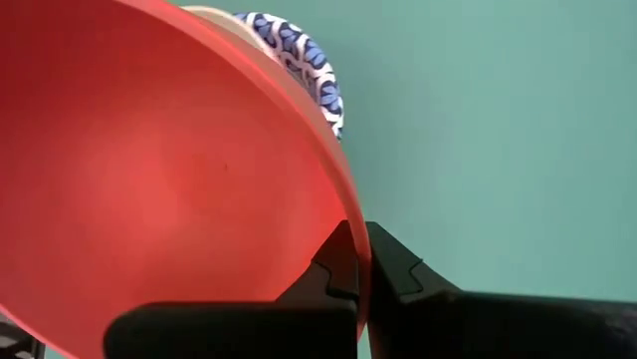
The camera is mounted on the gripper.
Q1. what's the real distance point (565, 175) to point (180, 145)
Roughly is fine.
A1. approx 28 centimeters

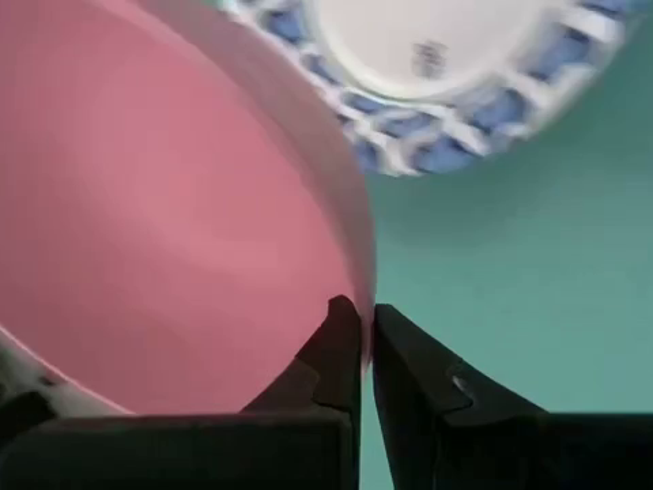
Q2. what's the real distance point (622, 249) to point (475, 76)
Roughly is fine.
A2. approx 11 centimeters

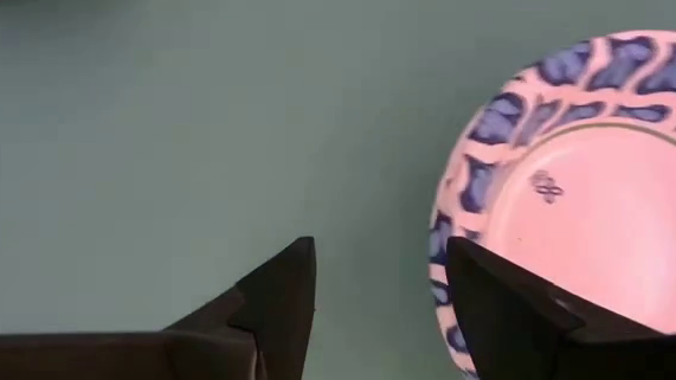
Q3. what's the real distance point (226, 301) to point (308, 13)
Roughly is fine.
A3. approx 18 centimeters

